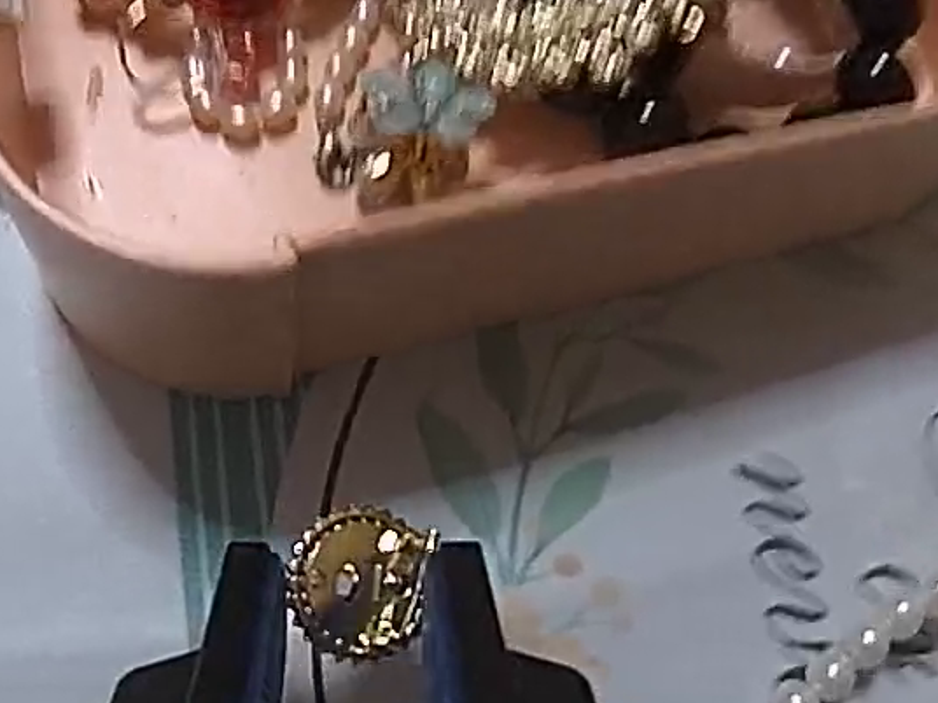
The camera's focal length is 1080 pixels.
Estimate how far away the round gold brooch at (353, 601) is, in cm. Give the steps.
Real size ≈ 2.0 cm
Edge pixels: (344, 659), (369, 506)
Apparent size = √((369 - 344)² + (659 - 506)²) = 155 px
Depth = focal length × real size / apparent size = 1080 × 2.0 / 155 = 13.9 cm
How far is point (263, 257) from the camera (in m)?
0.119
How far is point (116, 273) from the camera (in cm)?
12.5
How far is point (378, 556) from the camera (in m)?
0.131
